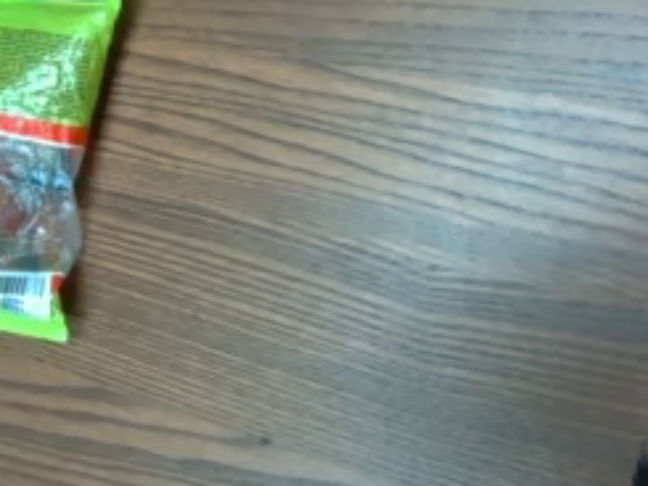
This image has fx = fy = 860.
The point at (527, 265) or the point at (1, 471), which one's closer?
point at (527, 265)
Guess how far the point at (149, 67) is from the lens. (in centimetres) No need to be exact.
38
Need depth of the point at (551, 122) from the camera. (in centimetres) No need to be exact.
34
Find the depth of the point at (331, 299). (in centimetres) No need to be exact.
37
